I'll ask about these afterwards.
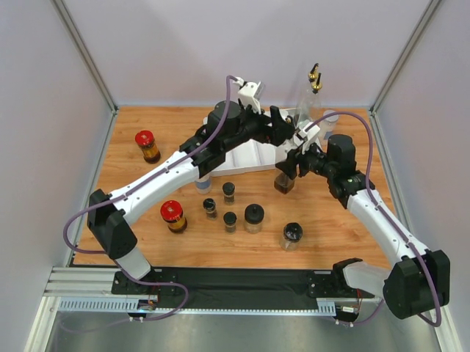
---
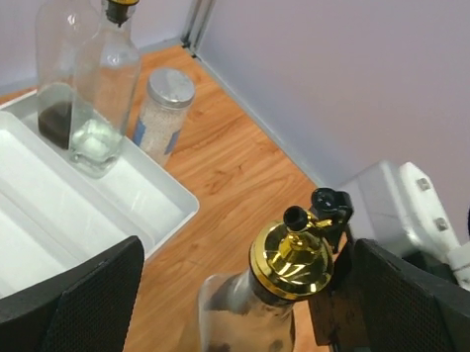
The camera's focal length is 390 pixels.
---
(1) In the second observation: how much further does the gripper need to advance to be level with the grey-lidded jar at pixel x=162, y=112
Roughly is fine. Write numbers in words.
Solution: thirty centimetres
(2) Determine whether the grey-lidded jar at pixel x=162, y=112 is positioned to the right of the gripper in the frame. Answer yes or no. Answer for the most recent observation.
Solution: no
